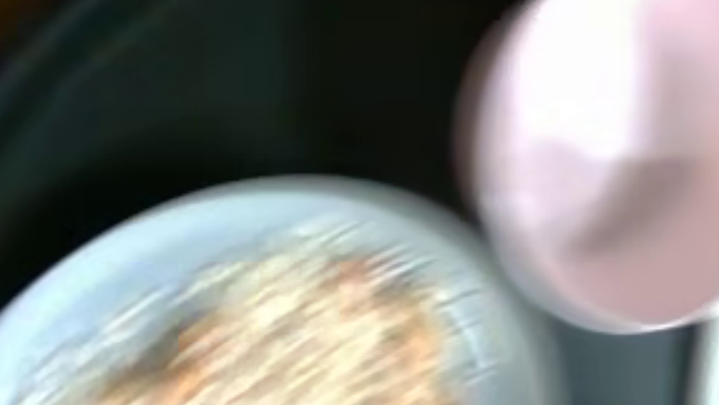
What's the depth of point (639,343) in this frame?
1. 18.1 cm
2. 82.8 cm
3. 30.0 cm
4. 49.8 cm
3
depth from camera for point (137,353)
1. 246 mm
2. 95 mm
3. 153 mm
1
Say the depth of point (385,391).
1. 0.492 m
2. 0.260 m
2
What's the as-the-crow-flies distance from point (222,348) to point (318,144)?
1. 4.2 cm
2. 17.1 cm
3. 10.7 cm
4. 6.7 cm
4
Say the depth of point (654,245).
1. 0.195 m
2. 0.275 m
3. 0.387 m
2
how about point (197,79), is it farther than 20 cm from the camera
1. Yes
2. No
1
